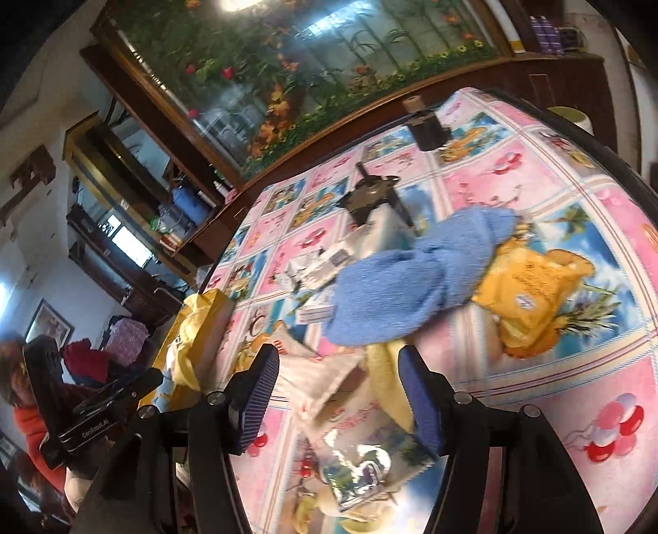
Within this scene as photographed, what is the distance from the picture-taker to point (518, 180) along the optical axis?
0.200 metres

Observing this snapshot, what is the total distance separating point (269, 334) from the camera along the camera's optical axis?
0.969 ft

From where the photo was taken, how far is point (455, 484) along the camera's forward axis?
4.0 centimetres

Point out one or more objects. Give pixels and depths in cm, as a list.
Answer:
- blue towel [395,284]: 15.1 cm
- yellow packet [530,296]: 11.8 cm

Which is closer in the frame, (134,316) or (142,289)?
(142,289)

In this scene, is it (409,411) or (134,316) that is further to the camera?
(134,316)

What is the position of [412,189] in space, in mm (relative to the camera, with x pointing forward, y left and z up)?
(312, -103, 124)

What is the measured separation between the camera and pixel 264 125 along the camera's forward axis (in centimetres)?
119.0

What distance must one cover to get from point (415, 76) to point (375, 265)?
1279mm

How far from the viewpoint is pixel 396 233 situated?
0.172 meters

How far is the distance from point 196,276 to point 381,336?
223.1 cm

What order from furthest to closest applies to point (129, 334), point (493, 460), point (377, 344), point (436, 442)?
point (129, 334) > point (377, 344) > point (493, 460) > point (436, 442)

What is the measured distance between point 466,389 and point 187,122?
1.804 meters

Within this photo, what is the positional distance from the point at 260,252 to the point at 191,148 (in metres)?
1.540

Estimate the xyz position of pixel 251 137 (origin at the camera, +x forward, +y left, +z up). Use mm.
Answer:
(1276, 500, 868)

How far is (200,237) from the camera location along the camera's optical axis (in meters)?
1.657

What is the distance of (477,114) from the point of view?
0.313 metres

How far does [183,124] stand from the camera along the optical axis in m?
1.142
